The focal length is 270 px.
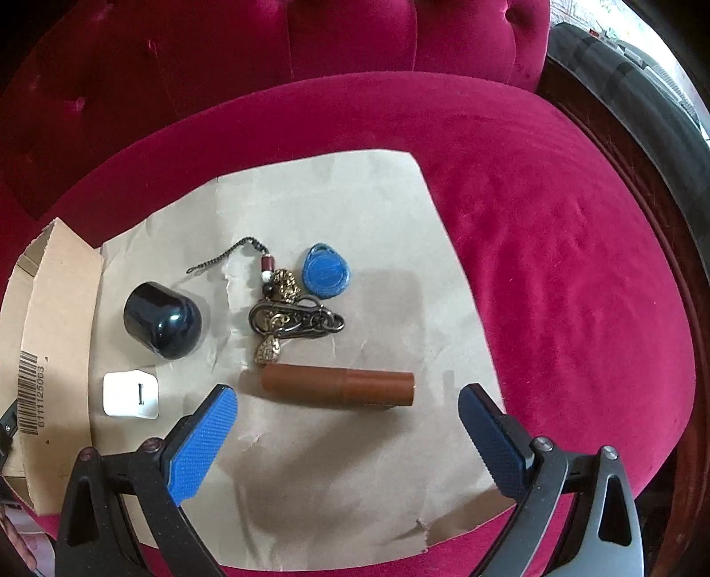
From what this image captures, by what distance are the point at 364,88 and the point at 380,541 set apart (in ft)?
1.265

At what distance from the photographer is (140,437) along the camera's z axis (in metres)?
0.119

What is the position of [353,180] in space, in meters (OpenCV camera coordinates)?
(0.001, -0.085, 0.167)

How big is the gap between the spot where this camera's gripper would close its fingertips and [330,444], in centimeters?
3.2

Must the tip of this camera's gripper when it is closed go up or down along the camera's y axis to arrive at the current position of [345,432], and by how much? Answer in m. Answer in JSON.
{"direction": "down", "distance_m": 0.023}

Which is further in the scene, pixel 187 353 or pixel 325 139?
pixel 325 139

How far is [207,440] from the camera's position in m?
0.080

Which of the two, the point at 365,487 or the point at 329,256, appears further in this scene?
the point at 329,256

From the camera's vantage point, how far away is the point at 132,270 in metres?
0.158

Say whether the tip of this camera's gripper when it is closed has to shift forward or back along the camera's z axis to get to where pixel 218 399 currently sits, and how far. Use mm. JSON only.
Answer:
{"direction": "back", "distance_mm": 35}

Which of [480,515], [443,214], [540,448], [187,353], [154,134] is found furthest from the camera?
[154,134]

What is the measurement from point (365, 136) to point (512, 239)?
142mm

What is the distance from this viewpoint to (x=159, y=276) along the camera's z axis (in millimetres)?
155

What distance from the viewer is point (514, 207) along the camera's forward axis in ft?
0.563

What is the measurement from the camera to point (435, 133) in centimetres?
19.8

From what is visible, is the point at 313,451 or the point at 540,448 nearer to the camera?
the point at 540,448

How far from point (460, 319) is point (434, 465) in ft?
0.257

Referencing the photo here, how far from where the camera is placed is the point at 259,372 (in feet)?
0.443

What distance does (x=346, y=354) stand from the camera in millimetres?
137

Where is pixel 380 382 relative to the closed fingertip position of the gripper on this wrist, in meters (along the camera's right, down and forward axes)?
(0.012, -0.003, -0.010)

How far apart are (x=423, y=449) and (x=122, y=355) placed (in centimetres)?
19.8

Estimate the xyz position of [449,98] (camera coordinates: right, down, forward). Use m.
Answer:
(0.111, -0.238, 0.227)

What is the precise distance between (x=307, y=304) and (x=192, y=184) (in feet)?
0.516

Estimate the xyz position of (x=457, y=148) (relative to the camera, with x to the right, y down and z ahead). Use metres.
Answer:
(0.090, -0.137, 0.192)

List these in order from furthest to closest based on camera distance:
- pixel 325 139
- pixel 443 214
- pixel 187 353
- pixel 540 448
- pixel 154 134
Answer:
pixel 154 134 → pixel 325 139 → pixel 443 214 → pixel 187 353 → pixel 540 448

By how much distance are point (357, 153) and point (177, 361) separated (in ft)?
0.589

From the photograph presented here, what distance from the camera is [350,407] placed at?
0.127m
